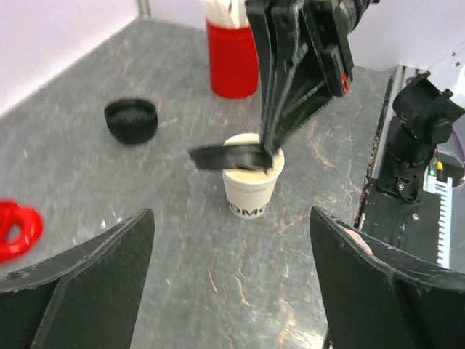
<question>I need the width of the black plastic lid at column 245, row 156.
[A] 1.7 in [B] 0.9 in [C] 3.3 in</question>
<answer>B</answer>
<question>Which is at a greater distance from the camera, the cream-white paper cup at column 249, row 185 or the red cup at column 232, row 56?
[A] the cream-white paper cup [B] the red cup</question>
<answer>B</answer>
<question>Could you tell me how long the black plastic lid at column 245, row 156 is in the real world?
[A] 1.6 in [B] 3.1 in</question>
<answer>B</answer>
